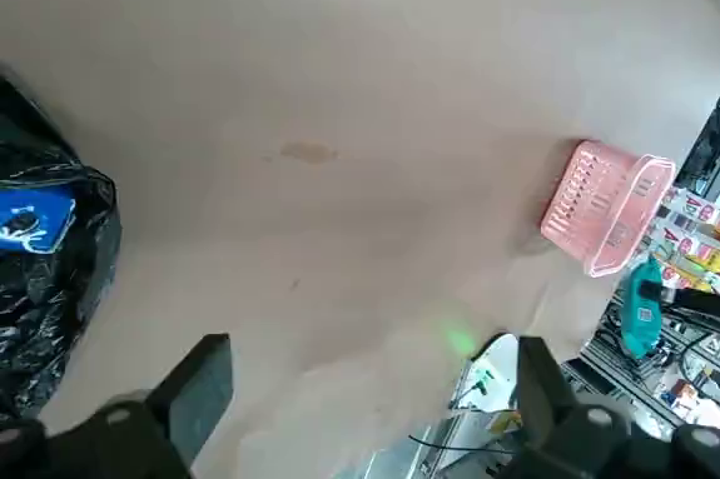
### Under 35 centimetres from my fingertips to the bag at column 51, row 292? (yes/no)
No.

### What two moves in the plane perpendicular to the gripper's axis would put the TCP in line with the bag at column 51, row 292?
Left 32.8 centimetres, down 8.7 centimetres.

